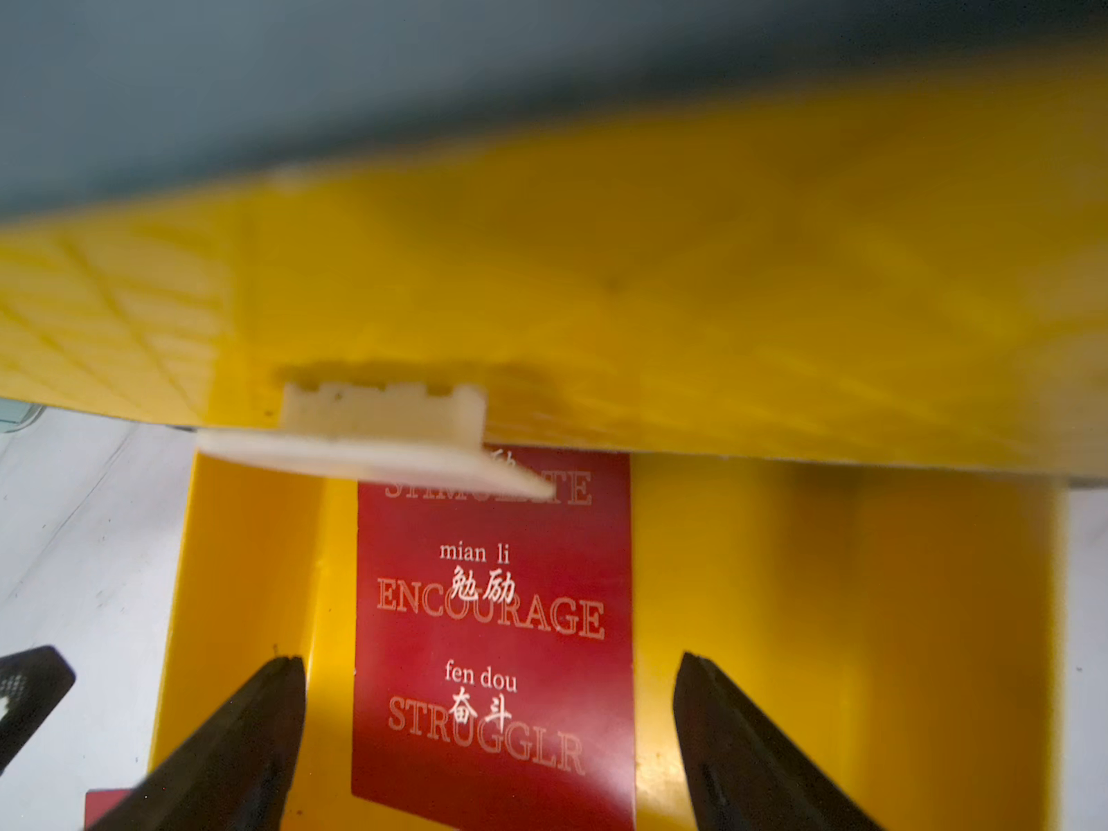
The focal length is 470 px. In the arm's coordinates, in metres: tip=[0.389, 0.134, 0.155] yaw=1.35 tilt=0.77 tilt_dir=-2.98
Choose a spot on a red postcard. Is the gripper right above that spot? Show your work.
Red postcard: at (489, 618)
Where the gripper would land: (555, 631)
Gap right in the picture ≈ -0.022 m
Gap up in the picture ≈ 0.002 m
Picture right, in the arm's axes = (cos(yaw), sin(yaw)) = (cos(1.35), sin(1.35)) = (0.219, 0.976)
Picture up, in the arm's axes = (-sin(yaw), cos(yaw)) = (-0.976, 0.219)
Move = gap right · picture right + gap up · picture up = -0.022 · (0.219, 0.976) + 0.002 · (-0.976, 0.219) = (-0.007, -0.021) m
Target = tip + move = (0.389, 0.134) + (-0.007, -0.021) = (0.382, 0.113) m
Distance to move = √((-0.007)² + (-0.021)²) = 0.022 m
Lined up (within 0.02 m)? 0.022 ≥ 0.02, so no
